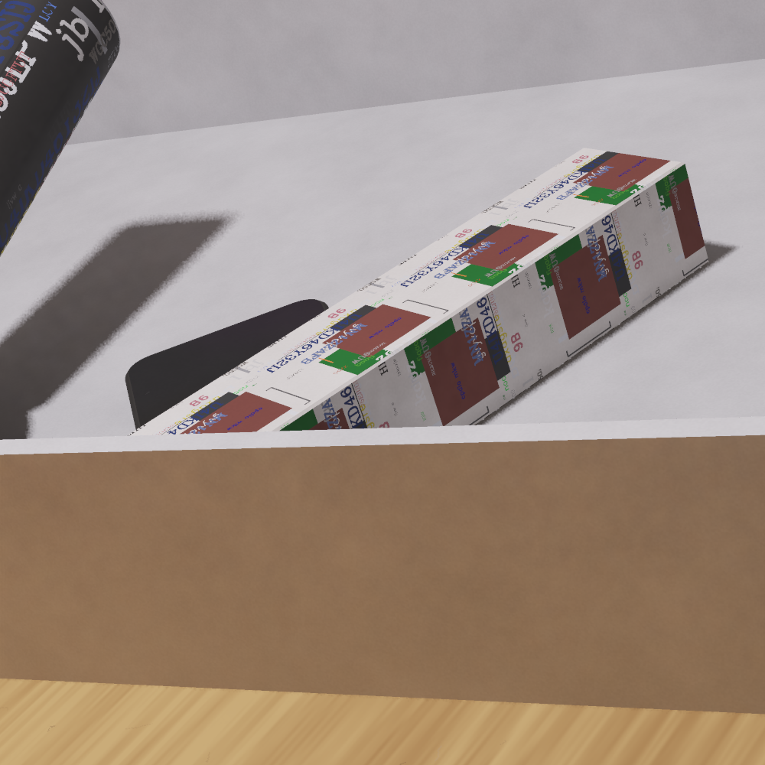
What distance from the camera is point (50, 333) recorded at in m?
0.75

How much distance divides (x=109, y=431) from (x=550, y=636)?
0.816ft

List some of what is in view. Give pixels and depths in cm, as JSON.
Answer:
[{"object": "box", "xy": [472, 309], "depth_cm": 57.9}]

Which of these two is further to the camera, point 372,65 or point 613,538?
point 372,65

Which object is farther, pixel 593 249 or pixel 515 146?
pixel 515 146

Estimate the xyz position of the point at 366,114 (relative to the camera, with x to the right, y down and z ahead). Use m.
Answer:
(-0.007, -0.119, 0.867)

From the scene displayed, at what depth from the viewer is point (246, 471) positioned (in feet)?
1.53

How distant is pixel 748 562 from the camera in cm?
41.9

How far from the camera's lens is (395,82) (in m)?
0.86

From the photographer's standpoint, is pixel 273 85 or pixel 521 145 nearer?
pixel 521 145

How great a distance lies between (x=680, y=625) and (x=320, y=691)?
106mm

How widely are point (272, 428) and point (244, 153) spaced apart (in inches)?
13.63

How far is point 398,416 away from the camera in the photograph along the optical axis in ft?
1.87

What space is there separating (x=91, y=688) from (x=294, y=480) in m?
0.11

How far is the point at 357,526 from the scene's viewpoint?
46.1cm

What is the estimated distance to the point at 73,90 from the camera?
70.6 centimetres

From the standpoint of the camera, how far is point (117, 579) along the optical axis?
50.6cm

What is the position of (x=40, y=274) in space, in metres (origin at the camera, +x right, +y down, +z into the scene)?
(-0.143, -0.045, 0.812)
